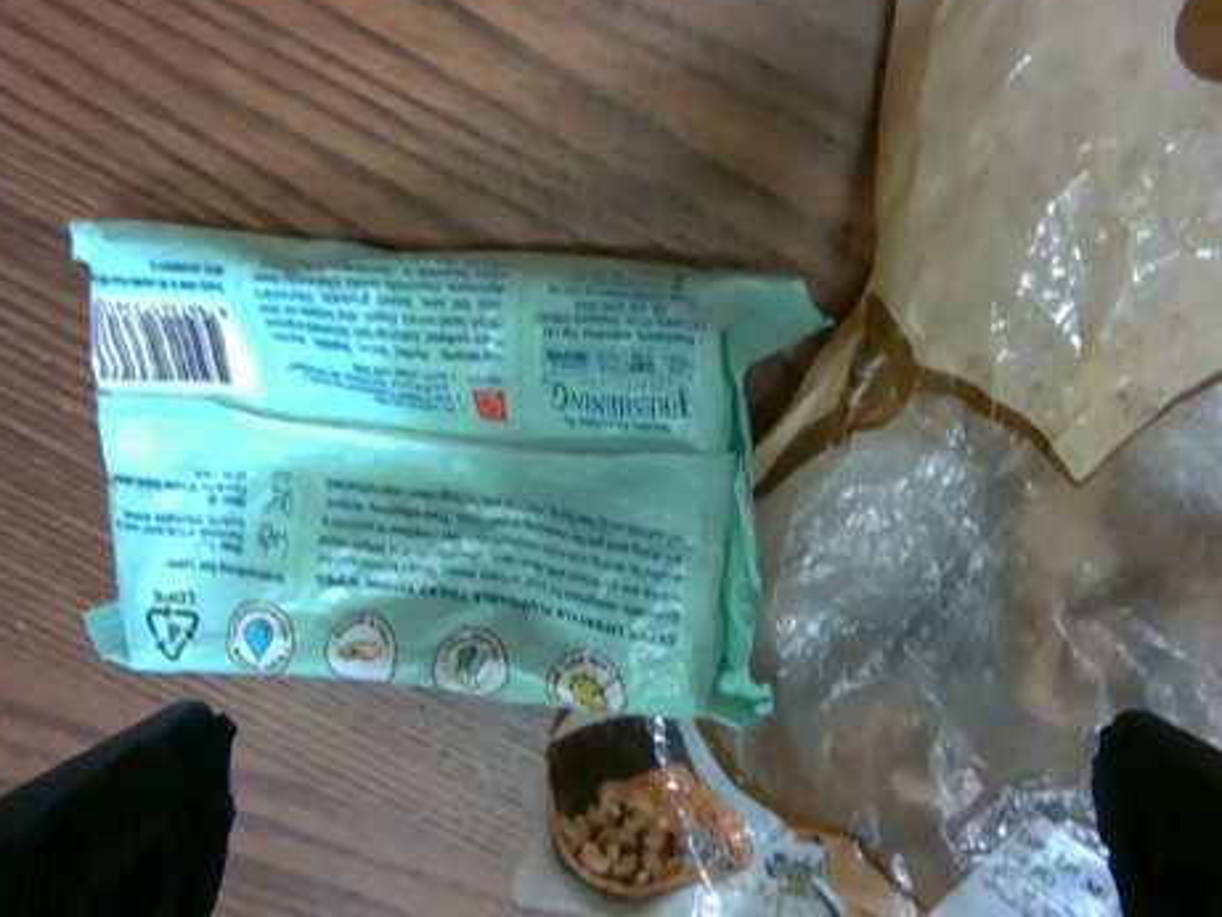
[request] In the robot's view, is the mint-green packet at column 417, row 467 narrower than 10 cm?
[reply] yes
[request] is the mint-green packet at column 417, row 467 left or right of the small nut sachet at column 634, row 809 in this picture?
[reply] left
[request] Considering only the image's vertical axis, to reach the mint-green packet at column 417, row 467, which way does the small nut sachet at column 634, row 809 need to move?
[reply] up
